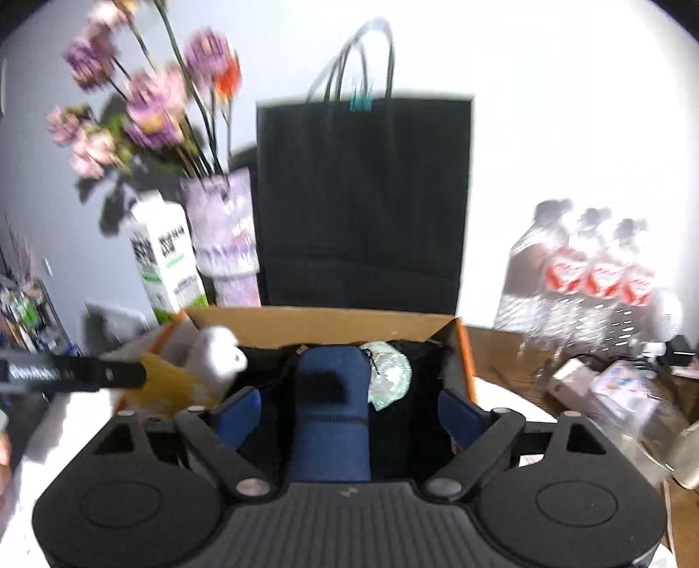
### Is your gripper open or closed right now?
It's open.

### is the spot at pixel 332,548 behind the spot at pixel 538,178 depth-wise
No

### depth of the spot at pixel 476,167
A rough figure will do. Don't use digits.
Thirty-six centimetres

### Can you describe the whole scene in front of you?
A cluttered table stands against a pale wall, with an open cardboard box lined in black at the centre and a large black bag behind it. To the left are a vase of pink and purple flowers and a white and green carton, and to the right are several clear plastic bottles with red and white labels beside some small items. Your dark gripper fills the bottom of the view, in front of the box.

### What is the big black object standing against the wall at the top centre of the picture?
A black shopping bag with handles.

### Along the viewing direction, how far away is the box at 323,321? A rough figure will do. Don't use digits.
Thirty-four centimetres

